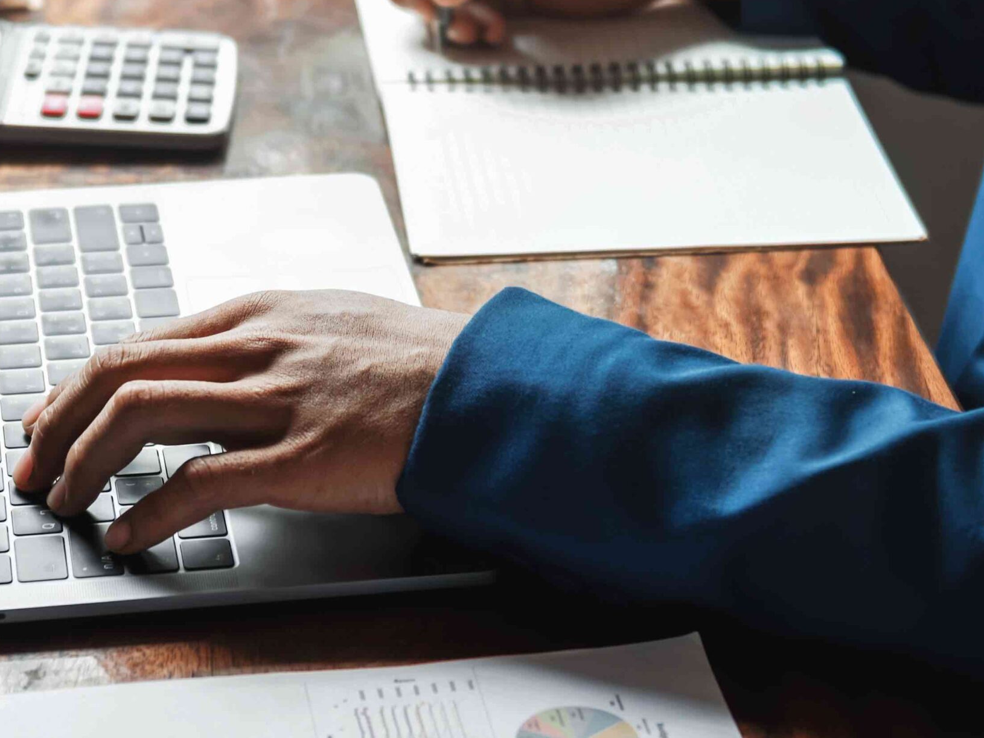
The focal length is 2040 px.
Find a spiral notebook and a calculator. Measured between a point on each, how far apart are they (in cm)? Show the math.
Spiral notebook: pixel (626, 140), depth ~ 85.6 cm
Calculator: pixel (61, 80), depth ~ 85.2 cm
Gap across the image ~ 23.8 cm
Depth gap = 85.6 - 85.2 = 0.4 cm
Distance = sqrt(gap across the image**2 + depth gap**2) = sqrt(23.8**2 + 0.4**2) = 23.8 cm
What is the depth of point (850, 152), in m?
0.85
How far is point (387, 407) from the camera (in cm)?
67.8
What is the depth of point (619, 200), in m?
0.82
